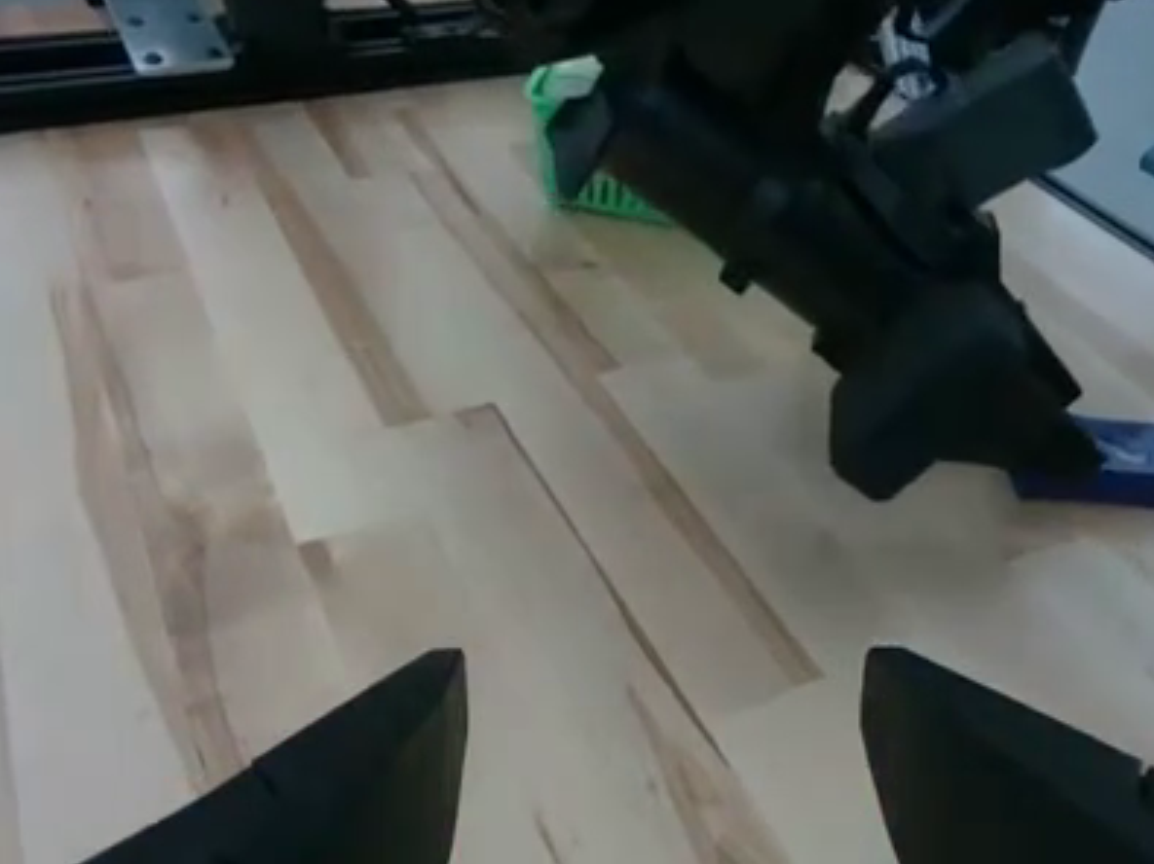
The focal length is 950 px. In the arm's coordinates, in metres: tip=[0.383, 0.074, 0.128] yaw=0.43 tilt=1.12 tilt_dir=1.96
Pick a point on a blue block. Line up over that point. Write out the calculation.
Blue block: at (1146, 480)
Spot straight below the gripper: below the image
Error right in the image ≈ 0.205 m
Error up in the image ≈ 0.186 m
Image right, in the arm's axes = (cos(yaw), sin(yaw)) = (cos(0.43), sin(0.43)) = (0.909, 0.417)
Image up, in the arm's axes = (-sin(yaw), cos(yaw)) = (-0.417, 0.909)
Move = error right × image right + error up × image up = 0.205 × (0.909, 0.417) + 0.186 × (-0.417, 0.909) = (0.109, 0.255) m
Goal = tip + move = (0.383, 0.074) + (0.109, 0.255) = (0.492, 0.329) m
Distance to move = √(0.109² + 0.255²) = 0.277 m
Lined up already (within 0.02 m)? 0.277 ≥ 0.02, so no
